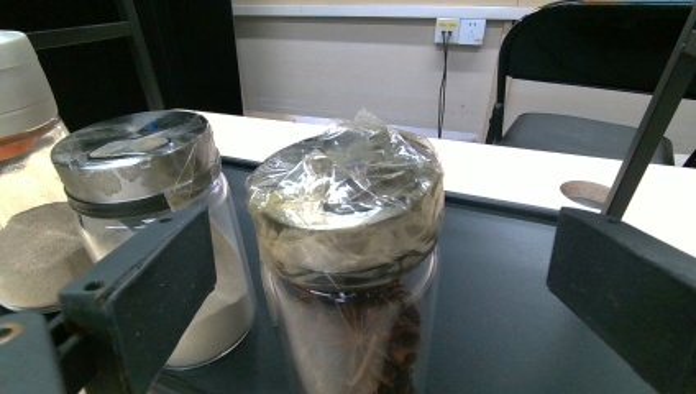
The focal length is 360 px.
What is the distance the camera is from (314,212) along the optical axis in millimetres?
103

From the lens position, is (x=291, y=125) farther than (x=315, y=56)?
No

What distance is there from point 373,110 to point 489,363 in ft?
5.04

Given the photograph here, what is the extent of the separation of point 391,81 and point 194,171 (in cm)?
150.6

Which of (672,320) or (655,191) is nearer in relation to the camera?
(672,320)

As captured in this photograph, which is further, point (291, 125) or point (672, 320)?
point (291, 125)

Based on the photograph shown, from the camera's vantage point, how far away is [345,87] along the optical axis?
5.378 ft

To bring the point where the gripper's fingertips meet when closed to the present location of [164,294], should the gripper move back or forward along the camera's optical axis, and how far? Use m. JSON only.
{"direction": "back", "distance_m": 0.039}

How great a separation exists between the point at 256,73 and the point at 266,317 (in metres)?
1.72

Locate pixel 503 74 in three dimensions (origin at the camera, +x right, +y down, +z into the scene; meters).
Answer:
(0.385, -0.304, 0.878)

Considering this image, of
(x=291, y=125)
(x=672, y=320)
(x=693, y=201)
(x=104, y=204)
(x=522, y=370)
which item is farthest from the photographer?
(x=291, y=125)

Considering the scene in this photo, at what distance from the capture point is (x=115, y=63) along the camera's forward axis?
1208mm

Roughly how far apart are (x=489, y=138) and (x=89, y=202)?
103.8 centimetres

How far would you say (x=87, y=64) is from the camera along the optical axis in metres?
1.11

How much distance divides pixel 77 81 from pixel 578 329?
1.37 metres

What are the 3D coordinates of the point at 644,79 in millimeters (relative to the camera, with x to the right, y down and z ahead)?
(646, -258, 772)

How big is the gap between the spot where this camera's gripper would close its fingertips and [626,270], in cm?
6.3

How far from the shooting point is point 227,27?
1343 millimetres

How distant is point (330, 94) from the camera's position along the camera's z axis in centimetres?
167.9

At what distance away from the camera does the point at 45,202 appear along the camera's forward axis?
207mm

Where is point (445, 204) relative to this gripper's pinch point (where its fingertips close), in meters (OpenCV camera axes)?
(0.083, -0.001, 0.221)

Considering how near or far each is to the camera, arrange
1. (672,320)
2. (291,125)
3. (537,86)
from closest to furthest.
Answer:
(672,320)
(291,125)
(537,86)

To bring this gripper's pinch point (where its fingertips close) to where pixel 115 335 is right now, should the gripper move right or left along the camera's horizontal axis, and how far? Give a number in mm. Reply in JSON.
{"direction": "left", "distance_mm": 47}

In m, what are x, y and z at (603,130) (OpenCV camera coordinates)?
(0.773, -0.204, 1.071)

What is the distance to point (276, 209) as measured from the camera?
0.352 ft

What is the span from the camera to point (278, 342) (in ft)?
0.70

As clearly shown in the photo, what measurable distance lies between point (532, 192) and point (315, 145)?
0.32 metres
